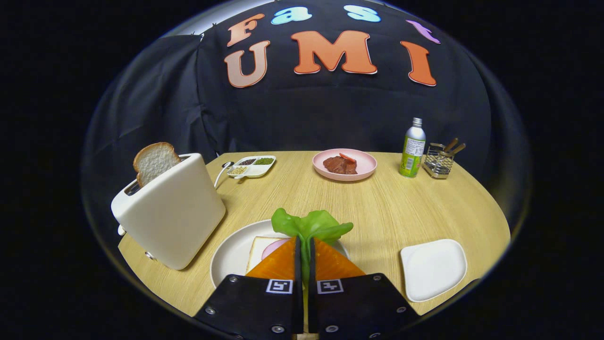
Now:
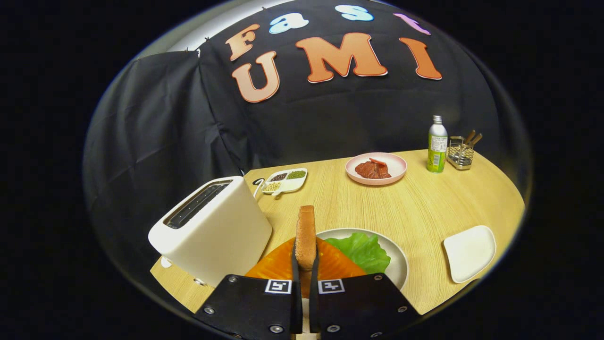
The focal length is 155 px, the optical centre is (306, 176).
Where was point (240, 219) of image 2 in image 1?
[192, 197]
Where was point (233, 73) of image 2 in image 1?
[225, 58]
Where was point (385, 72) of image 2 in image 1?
[374, 71]
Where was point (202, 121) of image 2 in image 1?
[187, 102]
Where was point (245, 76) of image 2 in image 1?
[235, 62]
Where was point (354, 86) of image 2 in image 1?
[339, 81]
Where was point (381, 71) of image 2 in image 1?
[371, 70]
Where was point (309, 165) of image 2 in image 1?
[280, 153]
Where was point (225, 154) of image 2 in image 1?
[203, 136]
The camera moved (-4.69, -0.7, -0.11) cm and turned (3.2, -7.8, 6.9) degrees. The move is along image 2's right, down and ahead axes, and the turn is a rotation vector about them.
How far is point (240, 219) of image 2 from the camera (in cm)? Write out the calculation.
In image 1: (192, 197)
Lens distortion: too large to triangulate
Estimated depth: about 22.6 cm
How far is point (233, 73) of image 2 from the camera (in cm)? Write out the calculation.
In image 1: (225, 58)
Lens distortion: too large to triangulate
Estimated depth: about 67.7 cm
